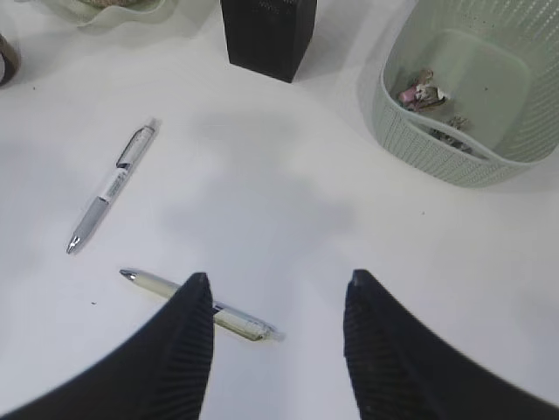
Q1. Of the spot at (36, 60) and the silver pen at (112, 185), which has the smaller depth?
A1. The silver pen at (112, 185).

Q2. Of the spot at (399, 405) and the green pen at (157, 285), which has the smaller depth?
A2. The spot at (399, 405).

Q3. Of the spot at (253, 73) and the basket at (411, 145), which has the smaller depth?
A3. The basket at (411, 145).

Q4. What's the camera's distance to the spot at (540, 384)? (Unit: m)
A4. Roughly 0.348 meters.

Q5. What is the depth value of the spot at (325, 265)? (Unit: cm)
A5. Roughly 38.1 centimeters.

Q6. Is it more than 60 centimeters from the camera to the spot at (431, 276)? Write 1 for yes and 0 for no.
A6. 0

